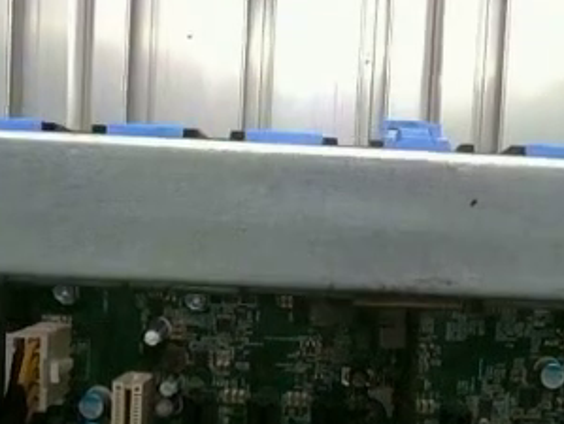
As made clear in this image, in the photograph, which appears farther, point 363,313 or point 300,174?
point 363,313

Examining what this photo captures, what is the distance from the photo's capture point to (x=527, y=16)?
0.252 metres

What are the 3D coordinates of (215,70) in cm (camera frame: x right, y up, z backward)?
(-2.2, 4.8, -26.1)

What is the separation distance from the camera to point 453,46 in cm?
25.4

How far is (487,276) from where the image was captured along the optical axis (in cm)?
8.6

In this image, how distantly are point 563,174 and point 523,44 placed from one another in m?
0.182

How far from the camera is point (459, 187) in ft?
0.282

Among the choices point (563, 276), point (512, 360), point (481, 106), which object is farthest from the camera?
point (481, 106)

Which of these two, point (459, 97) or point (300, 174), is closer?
point (300, 174)

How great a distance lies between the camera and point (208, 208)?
0.289 ft

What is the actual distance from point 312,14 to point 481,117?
6.8 centimetres

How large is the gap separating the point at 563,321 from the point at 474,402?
0.128ft

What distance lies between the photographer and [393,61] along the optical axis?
25.6 cm

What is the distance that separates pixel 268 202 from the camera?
0.288ft

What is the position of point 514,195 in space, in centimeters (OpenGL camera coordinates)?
(2.7, 0.2, -8.5)

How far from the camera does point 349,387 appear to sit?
235 millimetres

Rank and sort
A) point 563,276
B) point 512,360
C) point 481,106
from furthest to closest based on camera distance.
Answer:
1. point 481,106
2. point 512,360
3. point 563,276

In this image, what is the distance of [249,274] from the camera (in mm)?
88

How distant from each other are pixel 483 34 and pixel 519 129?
3.5 centimetres

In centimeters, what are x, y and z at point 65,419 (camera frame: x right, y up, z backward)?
(-7.0, -6.7, -24.4)

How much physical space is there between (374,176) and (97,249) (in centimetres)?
3.3

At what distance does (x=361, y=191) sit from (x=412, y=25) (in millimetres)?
183
